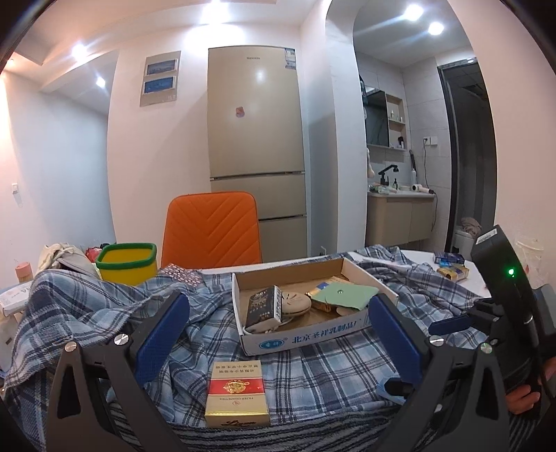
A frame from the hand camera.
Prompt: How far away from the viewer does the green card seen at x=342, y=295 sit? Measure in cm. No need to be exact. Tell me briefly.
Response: 32 cm or so.

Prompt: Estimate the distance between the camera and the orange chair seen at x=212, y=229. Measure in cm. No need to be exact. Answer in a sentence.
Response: It's roughly 70 cm from the lens.

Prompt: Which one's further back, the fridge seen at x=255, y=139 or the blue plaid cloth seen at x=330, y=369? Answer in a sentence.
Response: The fridge is farther.

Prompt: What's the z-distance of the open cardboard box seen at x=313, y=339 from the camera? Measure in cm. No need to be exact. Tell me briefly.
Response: Somewhere near 26 cm.

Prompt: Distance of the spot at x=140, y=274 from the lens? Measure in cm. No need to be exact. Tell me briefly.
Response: 35 cm, roughly.

